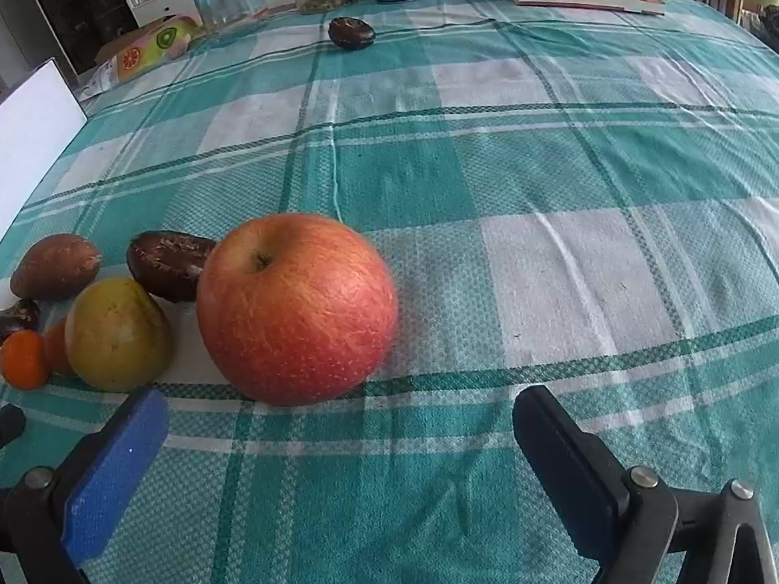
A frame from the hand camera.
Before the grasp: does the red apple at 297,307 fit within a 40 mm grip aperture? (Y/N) N
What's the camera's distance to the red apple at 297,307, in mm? 111 mm
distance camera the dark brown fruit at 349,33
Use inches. 13.0 in
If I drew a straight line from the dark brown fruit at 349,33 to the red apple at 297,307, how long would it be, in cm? 31.6 cm
